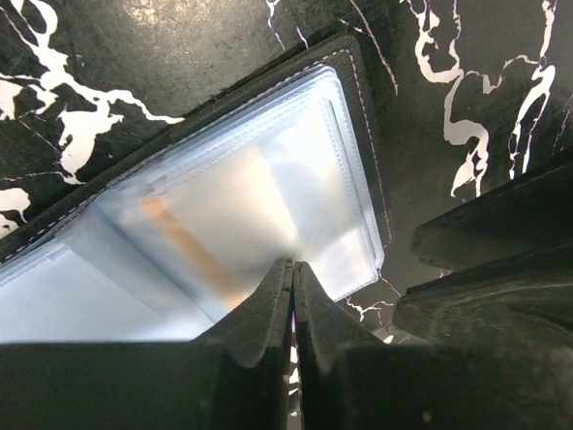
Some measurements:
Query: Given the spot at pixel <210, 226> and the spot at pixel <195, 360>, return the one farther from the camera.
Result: spot at pixel <210, 226>
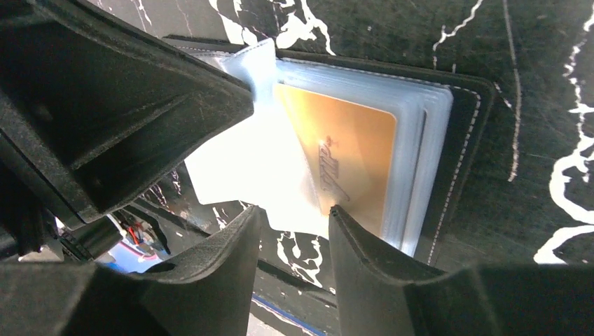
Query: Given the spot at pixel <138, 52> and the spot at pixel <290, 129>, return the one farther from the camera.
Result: spot at pixel <290, 129>
